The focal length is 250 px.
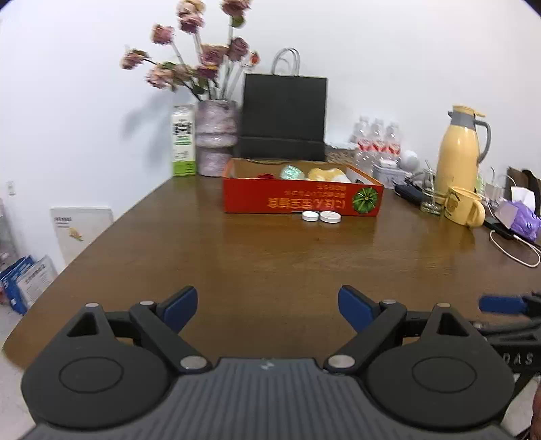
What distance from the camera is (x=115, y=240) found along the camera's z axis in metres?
0.377

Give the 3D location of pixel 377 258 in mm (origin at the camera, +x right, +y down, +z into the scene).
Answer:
(164, 49, 357)

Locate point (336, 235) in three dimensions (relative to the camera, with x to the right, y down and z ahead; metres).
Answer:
(0.116, 0.016, 0.426)

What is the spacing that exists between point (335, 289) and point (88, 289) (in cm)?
31.4

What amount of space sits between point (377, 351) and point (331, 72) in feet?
2.908

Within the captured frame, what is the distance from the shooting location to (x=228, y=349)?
20.7 cm

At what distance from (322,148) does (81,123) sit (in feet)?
3.170

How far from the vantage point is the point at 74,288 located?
0.253m

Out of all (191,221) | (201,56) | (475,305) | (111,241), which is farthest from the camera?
(201,56)

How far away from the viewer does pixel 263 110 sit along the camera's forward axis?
27.35 inches

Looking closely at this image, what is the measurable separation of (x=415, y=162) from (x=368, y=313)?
884mm

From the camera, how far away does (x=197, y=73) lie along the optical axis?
569 millimetres

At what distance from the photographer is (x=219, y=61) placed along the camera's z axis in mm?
560

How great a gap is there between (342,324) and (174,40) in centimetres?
96.0

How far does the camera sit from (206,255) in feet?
1.157

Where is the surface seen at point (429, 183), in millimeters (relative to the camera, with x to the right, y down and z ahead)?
(422, -113, 560)

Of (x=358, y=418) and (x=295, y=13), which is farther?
(x=295, y=13)

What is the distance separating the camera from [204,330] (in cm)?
22.5

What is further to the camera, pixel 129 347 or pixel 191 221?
pixel 191 221

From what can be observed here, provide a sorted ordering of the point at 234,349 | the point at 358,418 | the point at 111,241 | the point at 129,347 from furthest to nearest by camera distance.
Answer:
the point at 111,241 > the point at 234,349 > the point at 129,347 > the point at 358,418

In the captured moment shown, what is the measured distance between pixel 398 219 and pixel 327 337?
0.392 m

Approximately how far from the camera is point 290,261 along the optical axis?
1.140 feet

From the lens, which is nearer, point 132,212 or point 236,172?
point 132,212
